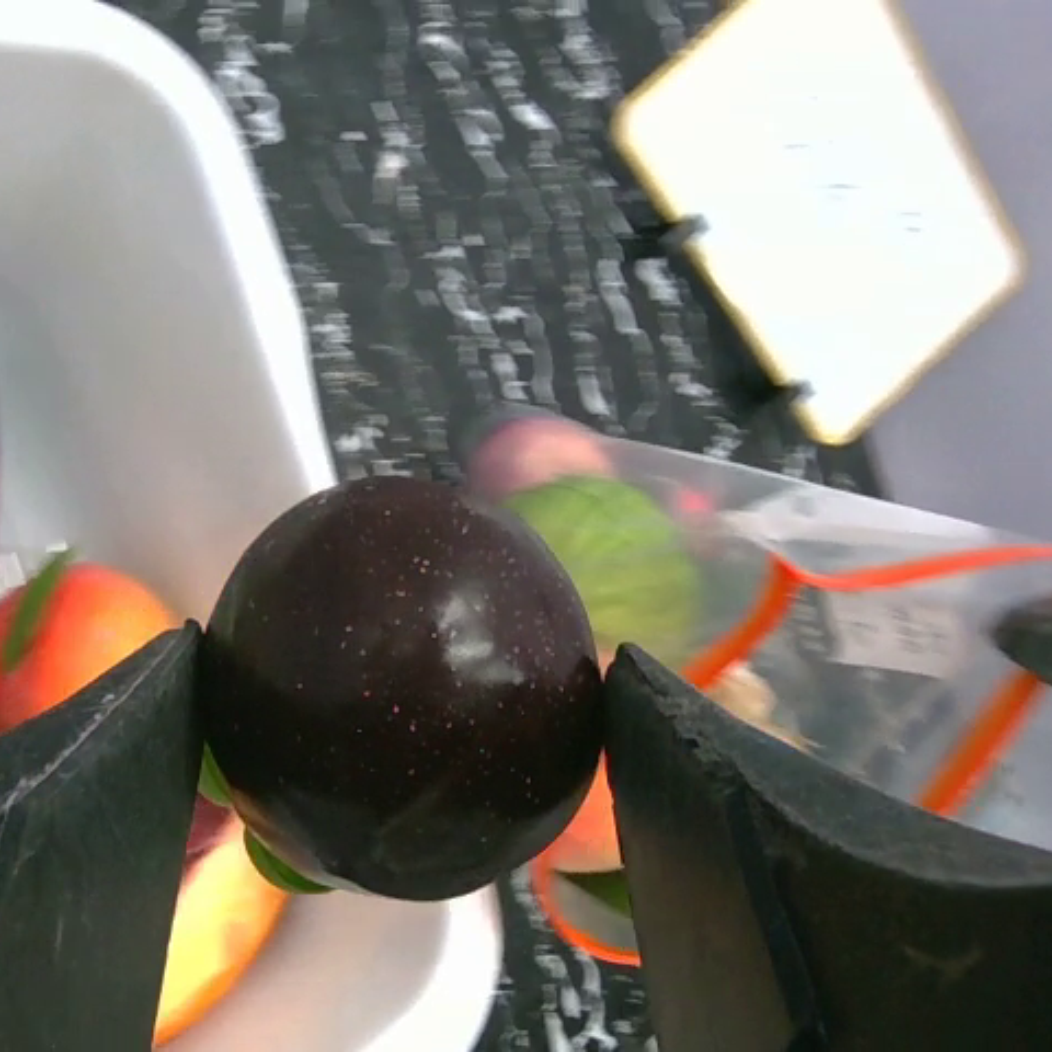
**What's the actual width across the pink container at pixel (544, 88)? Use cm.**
Not visible.

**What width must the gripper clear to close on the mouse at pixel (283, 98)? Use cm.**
Mouse not found.

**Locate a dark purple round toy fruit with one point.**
(402, 684)

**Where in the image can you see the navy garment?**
Not found.

